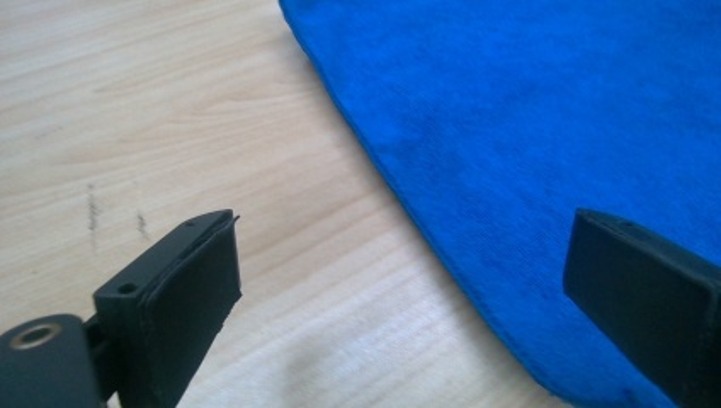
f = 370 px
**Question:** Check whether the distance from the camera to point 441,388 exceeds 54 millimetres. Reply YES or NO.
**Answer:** YES.

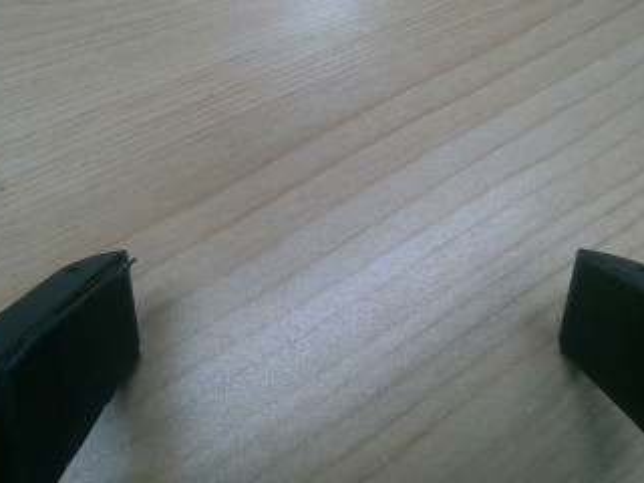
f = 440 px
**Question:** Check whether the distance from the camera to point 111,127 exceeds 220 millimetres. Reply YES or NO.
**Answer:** NO.

